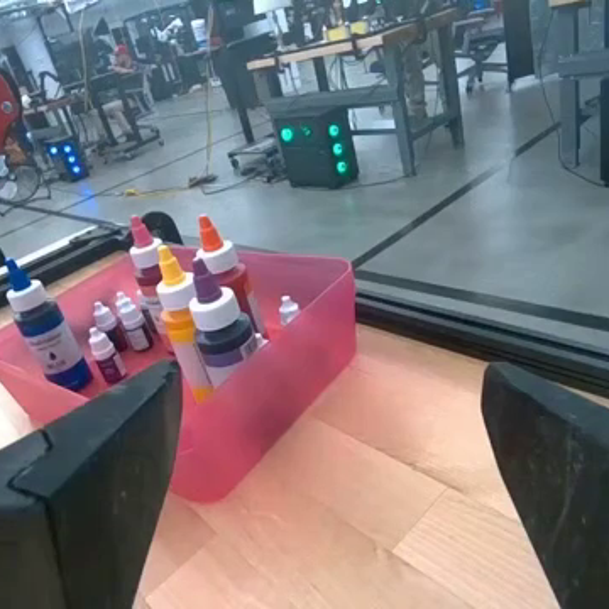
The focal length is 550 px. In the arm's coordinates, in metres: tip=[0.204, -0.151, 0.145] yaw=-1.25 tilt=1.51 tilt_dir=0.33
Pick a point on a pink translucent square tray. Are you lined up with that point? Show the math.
Pink translucent square tray: at (281, 383)
Where the gripper would land if it went straight down: below the image
Error right in the image: about -0.045 m
Error up in the image: about 0.192 m
Image right, in the arm's axes = (cos(yaw), sin(yaw)) = (cos(-1.25), sin(-1.25)) = (0.315, -0.949)
Image up, in the arm's axes = (-sin(yaw), cos(yaw)) = (0.949, 0.315)
Move = error right * image right + error up * image up = -0.045 * (0.315, -0.949) + 0.192 * (0.949, 0.315) = (0.168, 0.103) m
New position = tip + move = (0.204, -0.151) + (0.168, 0.103) = (0.372, -0.048) m
Distance to move = sqrt(0.168^2 + 0.103^2) = 0.197 m
Lined up (within 0.02 m)? 0.197 >= 0.02, so no
